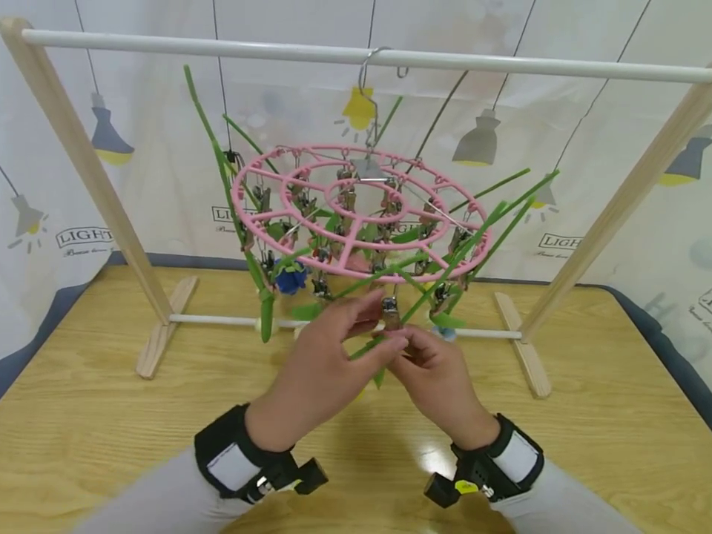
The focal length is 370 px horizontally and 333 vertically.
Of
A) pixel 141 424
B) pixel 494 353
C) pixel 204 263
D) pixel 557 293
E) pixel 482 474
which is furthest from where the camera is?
pixel 204 263

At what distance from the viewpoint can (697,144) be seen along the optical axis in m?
0.537

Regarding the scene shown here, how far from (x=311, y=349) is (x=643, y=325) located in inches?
26.16

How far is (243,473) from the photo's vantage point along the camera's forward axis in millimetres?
291

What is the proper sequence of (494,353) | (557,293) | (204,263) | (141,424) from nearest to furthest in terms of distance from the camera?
(141,424), (557,293), (494,353), (204,263)

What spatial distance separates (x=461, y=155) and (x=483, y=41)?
0.167 m

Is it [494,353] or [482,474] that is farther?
[494,353]

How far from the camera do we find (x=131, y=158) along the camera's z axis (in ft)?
1.734

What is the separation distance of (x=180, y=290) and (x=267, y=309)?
305mm

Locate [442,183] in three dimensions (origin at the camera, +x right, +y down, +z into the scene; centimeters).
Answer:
(11.6, -12.4, 50.2)

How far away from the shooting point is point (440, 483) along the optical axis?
36.7 centimetres

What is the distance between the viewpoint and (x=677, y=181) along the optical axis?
0.621 m

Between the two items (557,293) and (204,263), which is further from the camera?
(204,263)

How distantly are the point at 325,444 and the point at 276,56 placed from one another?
483 millimetres

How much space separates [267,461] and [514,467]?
224mm

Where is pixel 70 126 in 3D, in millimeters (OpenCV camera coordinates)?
(-275, -151, 351)

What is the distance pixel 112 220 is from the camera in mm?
439

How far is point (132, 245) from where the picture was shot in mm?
476

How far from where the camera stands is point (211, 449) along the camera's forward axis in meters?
0.299

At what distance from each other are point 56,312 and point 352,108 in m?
0.594

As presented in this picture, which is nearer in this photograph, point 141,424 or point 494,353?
point 141,424

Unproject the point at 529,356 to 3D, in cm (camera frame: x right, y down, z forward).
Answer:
(27.5, 15.7, 59.8)

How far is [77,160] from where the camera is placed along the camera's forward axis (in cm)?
37.3
